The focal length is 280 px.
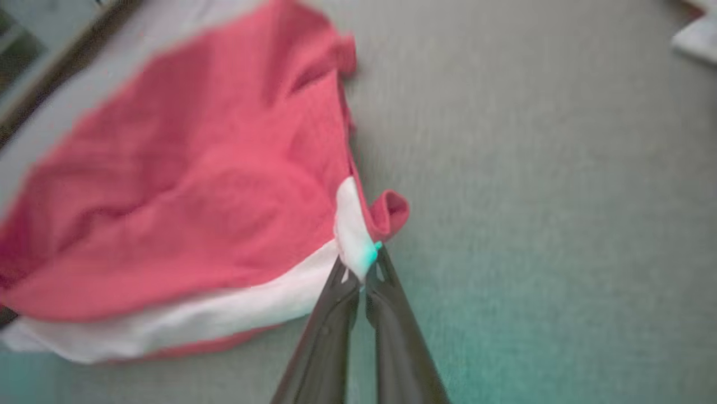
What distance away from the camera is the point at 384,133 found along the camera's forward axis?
0.512 feet

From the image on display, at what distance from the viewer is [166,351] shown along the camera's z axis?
14.3 centimetres

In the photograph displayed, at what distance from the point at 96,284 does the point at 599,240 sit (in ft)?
0.82

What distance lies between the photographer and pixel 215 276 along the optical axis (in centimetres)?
14.0

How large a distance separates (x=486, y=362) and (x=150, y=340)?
161 mm

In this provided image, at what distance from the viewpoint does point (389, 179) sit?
144mm

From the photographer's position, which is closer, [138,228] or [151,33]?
[138,228]

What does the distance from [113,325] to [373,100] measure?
7.59 inches

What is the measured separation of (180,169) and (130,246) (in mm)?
55

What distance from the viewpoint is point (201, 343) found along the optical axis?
0.449ft

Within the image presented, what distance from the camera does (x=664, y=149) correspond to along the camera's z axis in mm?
117

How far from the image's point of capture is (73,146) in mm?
164

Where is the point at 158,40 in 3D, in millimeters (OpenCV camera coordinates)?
(-231, -212, 307)

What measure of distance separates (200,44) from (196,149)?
0.07 meters

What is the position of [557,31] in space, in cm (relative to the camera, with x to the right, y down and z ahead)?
(11.8, -11.5, 15.8)

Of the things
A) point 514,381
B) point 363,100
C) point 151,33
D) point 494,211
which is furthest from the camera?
point 151,33

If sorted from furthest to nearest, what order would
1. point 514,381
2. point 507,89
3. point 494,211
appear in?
point 507,89 > point 494,211 > point 514,381

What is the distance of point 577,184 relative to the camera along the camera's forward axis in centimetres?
12.1

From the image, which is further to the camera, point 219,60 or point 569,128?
point 219,60

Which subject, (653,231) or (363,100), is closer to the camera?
(653,231)

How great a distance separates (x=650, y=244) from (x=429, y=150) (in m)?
0.10

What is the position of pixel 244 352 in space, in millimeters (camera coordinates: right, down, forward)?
(-57, 64, 136)

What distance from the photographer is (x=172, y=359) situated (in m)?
0.15
